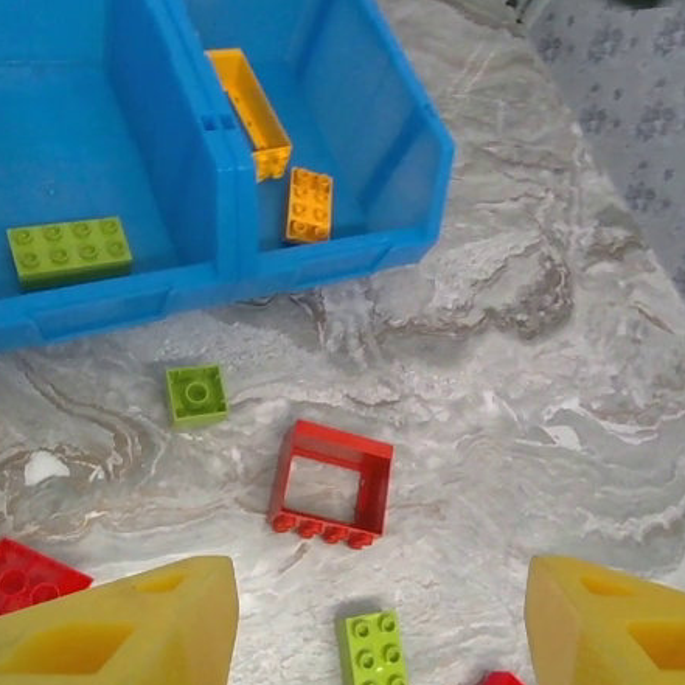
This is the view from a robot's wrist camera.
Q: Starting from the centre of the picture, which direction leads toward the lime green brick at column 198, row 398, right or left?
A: left
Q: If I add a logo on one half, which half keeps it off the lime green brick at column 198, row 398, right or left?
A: right
